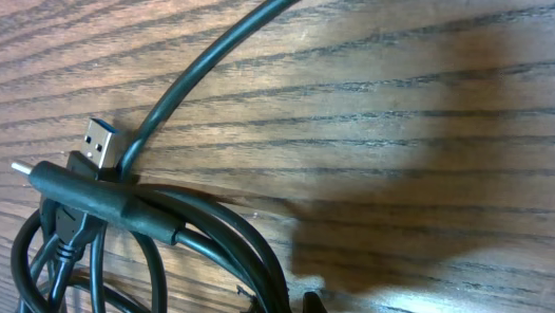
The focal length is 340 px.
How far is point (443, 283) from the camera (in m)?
0.091
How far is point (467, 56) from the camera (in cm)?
7.4
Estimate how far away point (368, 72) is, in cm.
8.2
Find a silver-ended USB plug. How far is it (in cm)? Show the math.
Position in the image: (100, 148)
Edge pixels: (95, 164), (109, 124)
Span in the image = √((109 - 95)² + (164 - 124)²) = 42 px
Actual span ≈ 1.4 cm
Depth = focal length · actual span / span in the image = 340 · 1.4 / 42 = 11.3 cm
